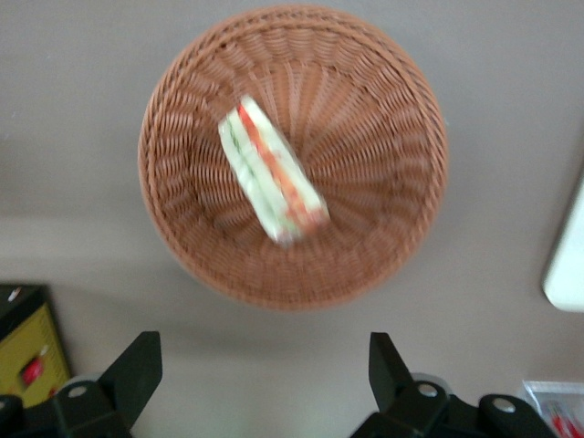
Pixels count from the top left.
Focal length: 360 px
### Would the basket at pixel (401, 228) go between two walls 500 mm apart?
Yes

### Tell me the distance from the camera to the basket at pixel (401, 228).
About 372 mm

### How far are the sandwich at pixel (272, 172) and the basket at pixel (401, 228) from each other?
About 160 mm

